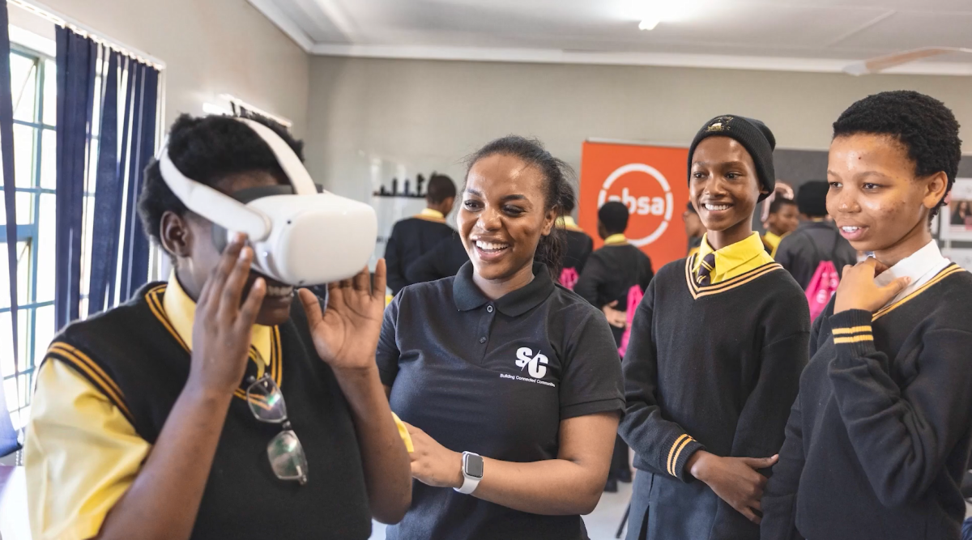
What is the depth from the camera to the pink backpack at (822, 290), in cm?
368.4
